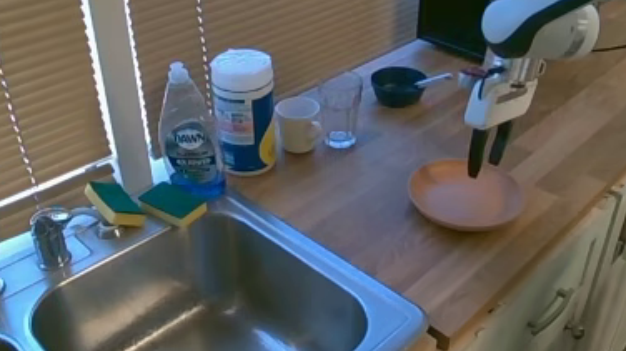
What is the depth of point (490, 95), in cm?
104.1
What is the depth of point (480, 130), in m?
1.09
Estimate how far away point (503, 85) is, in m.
1.07
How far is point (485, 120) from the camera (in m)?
1.06
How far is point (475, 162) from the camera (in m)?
1.12
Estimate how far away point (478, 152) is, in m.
1.11
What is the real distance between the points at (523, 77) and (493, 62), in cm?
5.2
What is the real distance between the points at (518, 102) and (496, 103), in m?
0.09
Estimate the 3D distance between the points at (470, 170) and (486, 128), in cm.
8.3
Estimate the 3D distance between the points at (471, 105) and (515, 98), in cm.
11.7
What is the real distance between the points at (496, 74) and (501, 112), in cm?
7.1
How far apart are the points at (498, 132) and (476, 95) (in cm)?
16.5
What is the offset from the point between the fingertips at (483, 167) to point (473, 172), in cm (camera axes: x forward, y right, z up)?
-3.9, -2.8, -0.6
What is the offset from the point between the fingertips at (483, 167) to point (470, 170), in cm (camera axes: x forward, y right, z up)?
-3.6, -3.2, -0.4
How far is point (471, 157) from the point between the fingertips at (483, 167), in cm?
6.0
